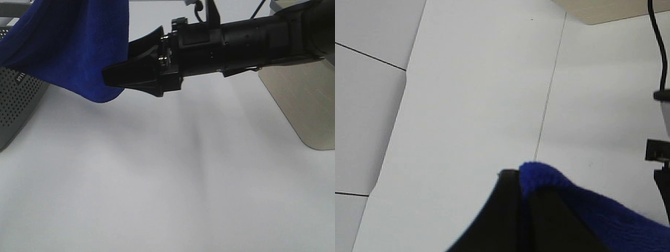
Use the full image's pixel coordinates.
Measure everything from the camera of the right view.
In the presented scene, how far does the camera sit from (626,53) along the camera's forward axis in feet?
1.474

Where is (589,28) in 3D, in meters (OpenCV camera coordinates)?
(0.097, -0.108, 0.492)

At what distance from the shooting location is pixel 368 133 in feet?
2.628

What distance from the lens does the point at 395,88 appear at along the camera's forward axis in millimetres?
821

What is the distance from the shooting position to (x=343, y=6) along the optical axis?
0.741m

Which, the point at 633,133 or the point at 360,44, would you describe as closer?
the point at 633,133

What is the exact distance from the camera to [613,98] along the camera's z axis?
446 millimetres

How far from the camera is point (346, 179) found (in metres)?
0.784

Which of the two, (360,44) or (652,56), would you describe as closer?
(652,56)

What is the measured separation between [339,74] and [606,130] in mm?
491

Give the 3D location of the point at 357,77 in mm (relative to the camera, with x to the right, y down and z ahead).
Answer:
(-247, -83, 773)

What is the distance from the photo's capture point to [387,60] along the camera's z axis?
80.9cm

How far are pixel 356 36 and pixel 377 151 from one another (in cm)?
20.4

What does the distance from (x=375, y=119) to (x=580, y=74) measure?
0.449 metres

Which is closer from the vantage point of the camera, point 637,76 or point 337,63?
point 637,76

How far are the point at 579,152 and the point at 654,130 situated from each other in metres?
0.083

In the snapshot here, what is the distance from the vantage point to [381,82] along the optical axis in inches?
31.64
